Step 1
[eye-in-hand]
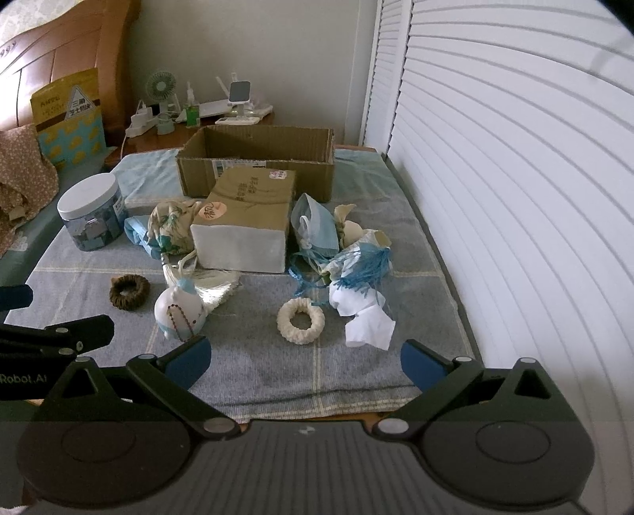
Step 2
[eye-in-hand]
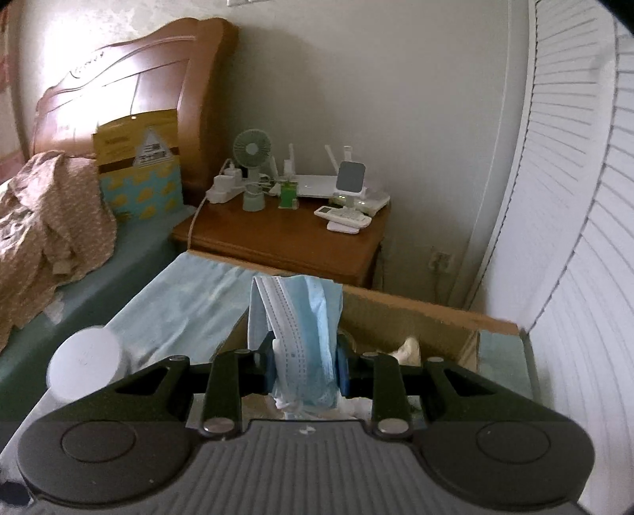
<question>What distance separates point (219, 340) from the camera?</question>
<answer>34.1 cm</answer>
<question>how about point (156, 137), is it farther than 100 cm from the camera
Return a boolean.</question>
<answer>false</answer>
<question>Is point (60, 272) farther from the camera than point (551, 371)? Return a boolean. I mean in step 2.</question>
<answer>true</answer>
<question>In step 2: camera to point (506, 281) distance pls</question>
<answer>57.5 cm</answer>
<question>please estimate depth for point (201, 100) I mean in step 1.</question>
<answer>91.7 cm</answer>
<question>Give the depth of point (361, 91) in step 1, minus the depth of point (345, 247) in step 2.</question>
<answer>28.3 cm</answer>
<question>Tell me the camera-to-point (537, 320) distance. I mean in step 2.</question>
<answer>33.6 cm</answer>
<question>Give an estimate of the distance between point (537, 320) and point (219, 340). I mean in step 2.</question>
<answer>44.7 cm</answer>
